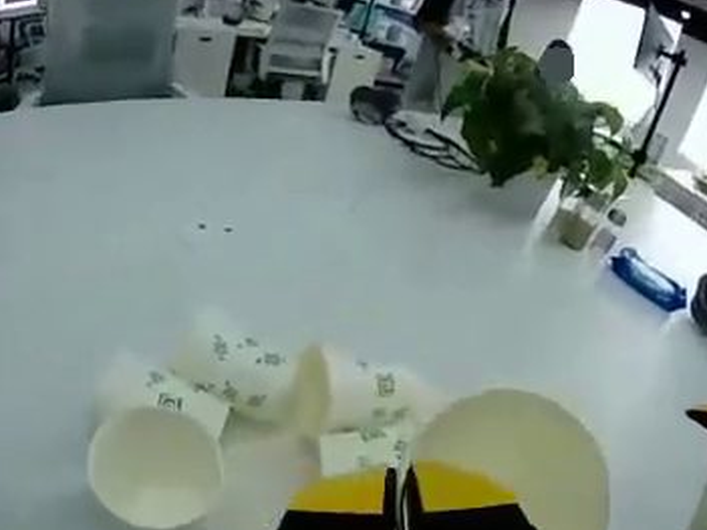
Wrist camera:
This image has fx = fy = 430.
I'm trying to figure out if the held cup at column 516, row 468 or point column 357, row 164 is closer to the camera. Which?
the held cup at column 516, row 468

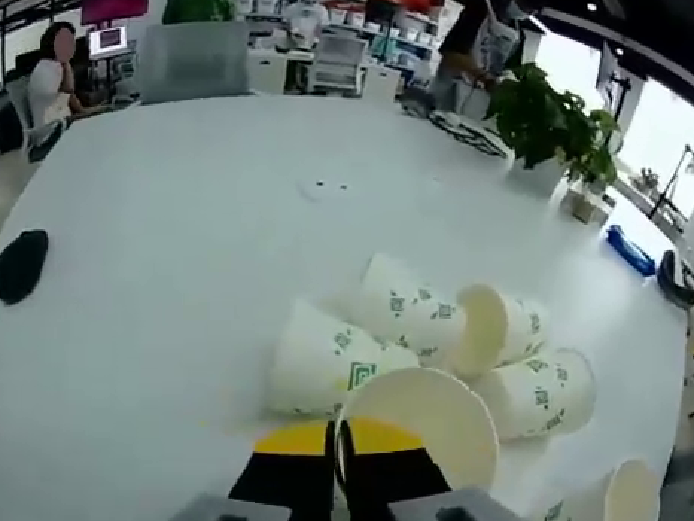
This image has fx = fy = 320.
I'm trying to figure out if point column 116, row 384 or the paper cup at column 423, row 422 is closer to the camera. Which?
the paper cup at column 423, row 422

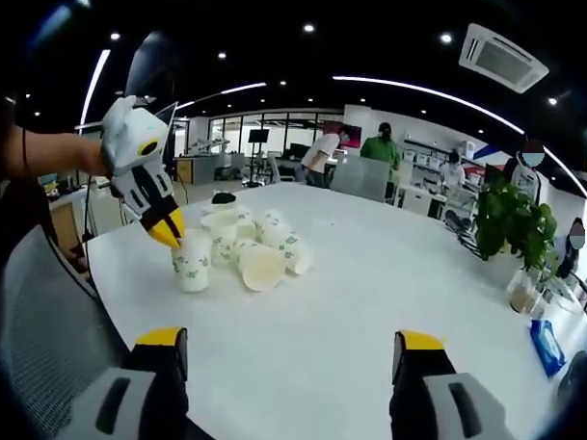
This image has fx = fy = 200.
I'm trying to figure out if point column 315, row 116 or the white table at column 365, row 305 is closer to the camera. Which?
the white table at column 365, row 305

